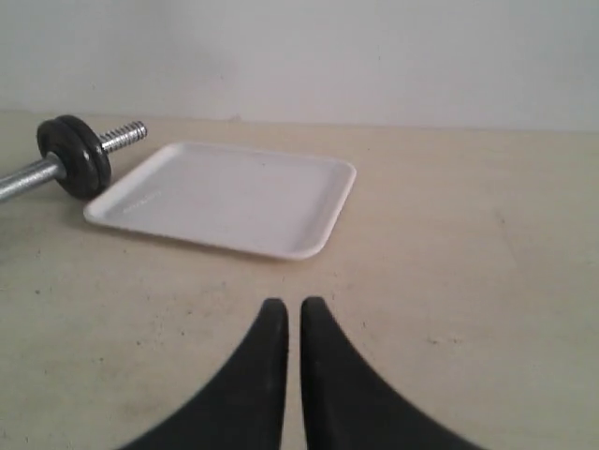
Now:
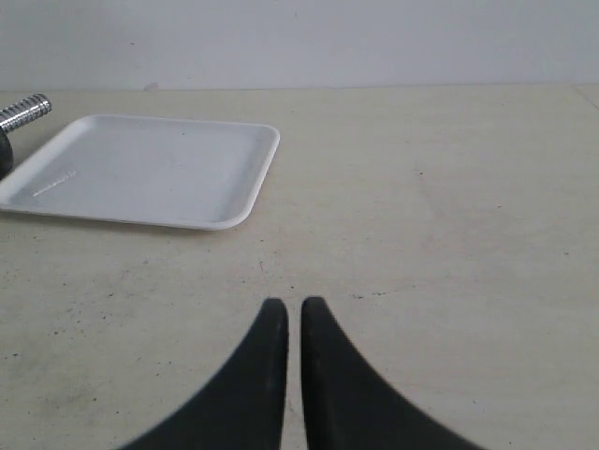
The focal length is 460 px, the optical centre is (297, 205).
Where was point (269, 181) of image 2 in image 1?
[343, 216]
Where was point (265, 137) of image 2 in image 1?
[341, 172]
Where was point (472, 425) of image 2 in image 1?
out of view
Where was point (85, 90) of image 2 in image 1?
[175, 119]
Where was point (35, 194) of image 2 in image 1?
[125, 211]
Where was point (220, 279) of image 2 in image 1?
hidden
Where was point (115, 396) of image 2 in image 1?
hidden
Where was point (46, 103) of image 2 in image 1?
[143, 129]
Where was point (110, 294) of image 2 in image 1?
[190, 312]
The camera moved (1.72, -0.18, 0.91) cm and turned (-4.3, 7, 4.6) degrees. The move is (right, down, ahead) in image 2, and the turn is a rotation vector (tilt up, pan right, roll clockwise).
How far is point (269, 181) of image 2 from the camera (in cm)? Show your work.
Same point in image 1: (343, 216)
Lens distortion: small
With the camera's turn undone = (343, 216) rotated by (4.3, -7, -4.6) degrees = (286, 180)
Shift in x = 286 - 269 = 17 px
Pixels from centre = 286 - 297 = -11 px
Depth = (focal length × move right - pixels from centre × move ahead) / shift = (460 × 1.72 - (-11) × 0.91) / 17 = (791.2 - (-10.01)) / 17 = 801.21 / 17 = 47.1 cm
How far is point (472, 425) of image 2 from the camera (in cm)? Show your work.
Same point in image 1: out of view, so can't triangulate
Depth ≈ 26.7 cm
